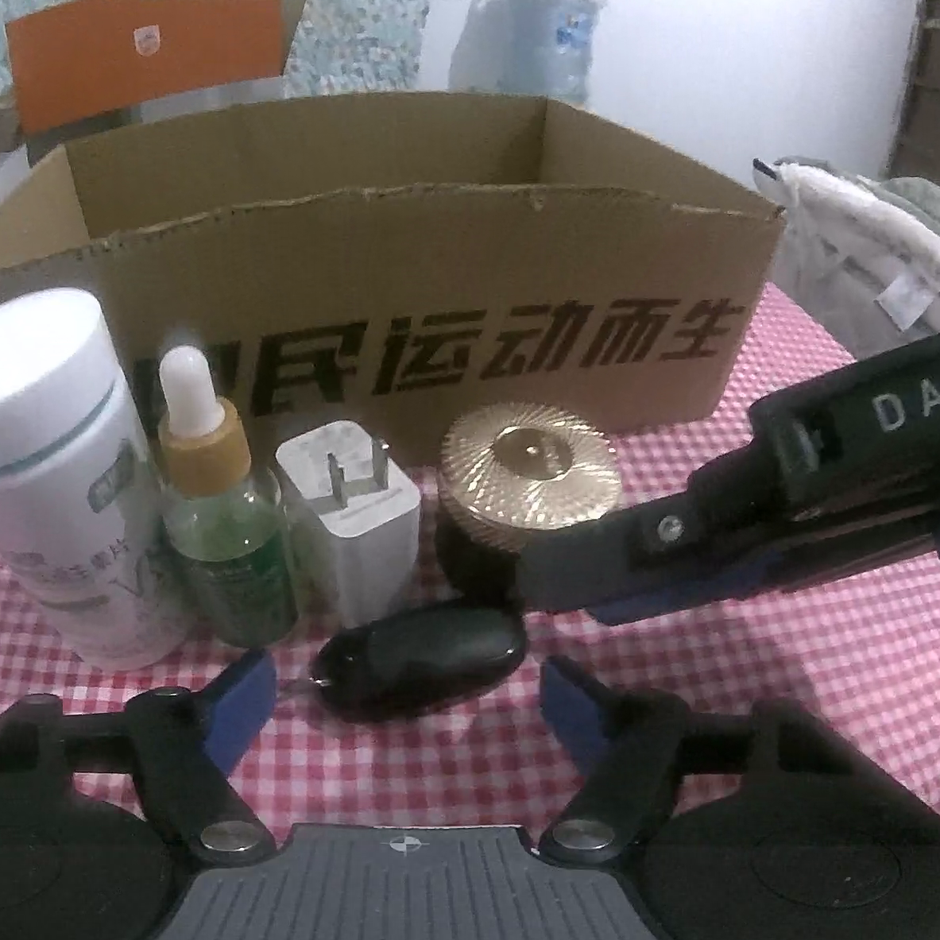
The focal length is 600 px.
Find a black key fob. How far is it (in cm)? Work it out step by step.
Position in the image: (419, 659)
Endpoints: (317, 693), (525, 627)
Size in the image = sqrt((525 - 317)^2 + (693 - 627)^2) = 218 px
Actual size: about 6.3 cm
Distance from the camera = focal length * actual size / size in the image = 600 * 6.3 / 218 = 17.3 cm
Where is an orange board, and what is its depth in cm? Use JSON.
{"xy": [143, 71], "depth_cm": 64.3}
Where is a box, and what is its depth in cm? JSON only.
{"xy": [406, 317], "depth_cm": 17.5}
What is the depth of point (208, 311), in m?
0.152
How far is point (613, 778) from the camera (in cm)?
7.6
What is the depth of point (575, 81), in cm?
122.6
